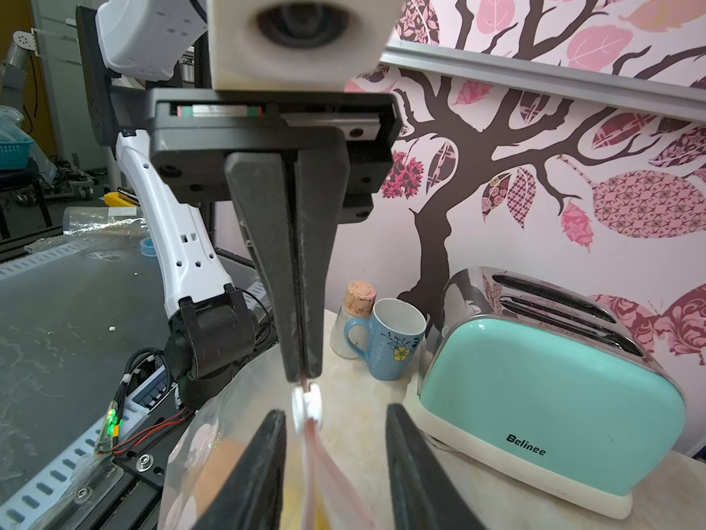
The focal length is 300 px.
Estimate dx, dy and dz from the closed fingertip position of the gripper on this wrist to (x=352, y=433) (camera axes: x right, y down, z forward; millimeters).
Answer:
(3, 157, 300)

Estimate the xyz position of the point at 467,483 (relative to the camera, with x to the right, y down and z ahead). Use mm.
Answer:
(138, 249, 381)

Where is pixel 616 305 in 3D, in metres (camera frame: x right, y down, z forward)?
(0.426, 0.060, 0.511)

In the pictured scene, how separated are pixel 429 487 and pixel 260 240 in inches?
3.24

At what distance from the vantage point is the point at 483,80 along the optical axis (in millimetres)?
419

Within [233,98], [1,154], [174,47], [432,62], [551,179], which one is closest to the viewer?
[233,98]

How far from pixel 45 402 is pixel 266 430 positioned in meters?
0.425

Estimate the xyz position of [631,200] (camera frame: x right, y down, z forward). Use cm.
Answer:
(40.2, -8.8, 45.2)

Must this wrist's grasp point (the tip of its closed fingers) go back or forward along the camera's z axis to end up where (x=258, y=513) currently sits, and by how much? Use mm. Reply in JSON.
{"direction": "back", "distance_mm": 30}

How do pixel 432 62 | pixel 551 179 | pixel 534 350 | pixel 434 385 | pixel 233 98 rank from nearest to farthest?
pixel 233 98
pixel 534 350
pixel 434 385
pixel 432 62
pixel 551 179

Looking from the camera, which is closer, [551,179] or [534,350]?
[534,350]

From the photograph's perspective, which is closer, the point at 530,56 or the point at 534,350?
the point at 534,350

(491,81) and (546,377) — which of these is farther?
(491,81)

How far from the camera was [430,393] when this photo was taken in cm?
40.4

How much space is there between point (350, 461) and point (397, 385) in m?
0.144

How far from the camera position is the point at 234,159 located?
10.2 cm

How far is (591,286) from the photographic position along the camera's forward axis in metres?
0.511

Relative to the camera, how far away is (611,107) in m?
0.418

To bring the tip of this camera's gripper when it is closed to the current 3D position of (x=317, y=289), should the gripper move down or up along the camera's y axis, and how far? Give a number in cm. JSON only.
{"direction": "up", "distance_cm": 3.9}

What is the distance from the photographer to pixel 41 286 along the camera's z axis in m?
0.461

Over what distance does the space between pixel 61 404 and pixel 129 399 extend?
0.067 metres

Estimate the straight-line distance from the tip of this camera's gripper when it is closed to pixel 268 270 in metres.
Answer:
0.054

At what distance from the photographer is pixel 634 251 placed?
1.557ft

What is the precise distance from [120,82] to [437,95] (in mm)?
423

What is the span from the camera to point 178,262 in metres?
0.309

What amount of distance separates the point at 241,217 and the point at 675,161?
58.1 centimetres

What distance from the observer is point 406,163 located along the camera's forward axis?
51.9cm
